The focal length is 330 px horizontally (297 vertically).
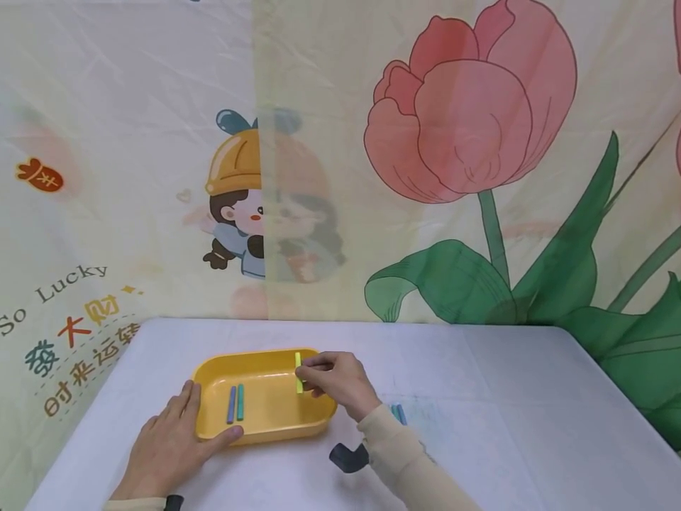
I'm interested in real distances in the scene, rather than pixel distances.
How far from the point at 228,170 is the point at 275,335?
42.6 cm

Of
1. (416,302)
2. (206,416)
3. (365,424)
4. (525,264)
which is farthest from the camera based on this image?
(416,302)

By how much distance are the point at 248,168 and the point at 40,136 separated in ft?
0.990

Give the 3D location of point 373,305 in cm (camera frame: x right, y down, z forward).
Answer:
(7.4, 12.4, 75.4)

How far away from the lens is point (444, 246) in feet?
2.159

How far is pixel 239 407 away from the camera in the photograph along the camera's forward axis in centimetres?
58.0

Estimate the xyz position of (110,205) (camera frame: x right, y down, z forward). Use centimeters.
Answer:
(-39.7, -9.6, 55.2)

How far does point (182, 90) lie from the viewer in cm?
46.7

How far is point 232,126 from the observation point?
19.82 inches

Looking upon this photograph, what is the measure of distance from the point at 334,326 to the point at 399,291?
0.609ft

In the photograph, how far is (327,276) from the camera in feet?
2.250

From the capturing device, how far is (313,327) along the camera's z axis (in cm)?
78.8

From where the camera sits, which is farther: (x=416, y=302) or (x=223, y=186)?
(x=416, y=302)

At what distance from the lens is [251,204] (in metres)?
0.581

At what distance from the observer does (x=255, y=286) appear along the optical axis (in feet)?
2.330

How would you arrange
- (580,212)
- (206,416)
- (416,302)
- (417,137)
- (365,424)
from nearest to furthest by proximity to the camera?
(365,424), (417,137), (206,416), (580,212), (416,302)

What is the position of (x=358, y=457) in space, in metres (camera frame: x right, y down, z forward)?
(0.023, 0.289, 0.432)

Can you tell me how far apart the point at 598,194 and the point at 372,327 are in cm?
51.5

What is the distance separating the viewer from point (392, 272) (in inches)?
27.28

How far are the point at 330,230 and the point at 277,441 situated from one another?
0.408 meters

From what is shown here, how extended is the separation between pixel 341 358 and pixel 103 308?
1.740 ft

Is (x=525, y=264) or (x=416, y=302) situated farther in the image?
(x=416, y=302)

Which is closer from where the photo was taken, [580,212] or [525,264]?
[580,212]
